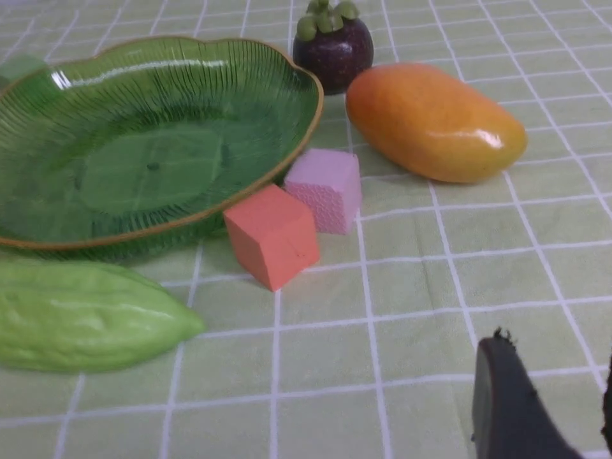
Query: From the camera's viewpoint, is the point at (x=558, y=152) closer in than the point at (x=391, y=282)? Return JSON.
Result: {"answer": false}
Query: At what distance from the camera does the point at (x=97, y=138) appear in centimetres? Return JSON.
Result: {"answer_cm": 44.9}
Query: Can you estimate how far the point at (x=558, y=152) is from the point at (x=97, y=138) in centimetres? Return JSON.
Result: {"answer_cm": 33.1}
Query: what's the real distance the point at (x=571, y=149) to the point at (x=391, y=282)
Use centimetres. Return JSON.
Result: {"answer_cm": 16.5}
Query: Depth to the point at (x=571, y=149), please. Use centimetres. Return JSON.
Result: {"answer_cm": 37.1}
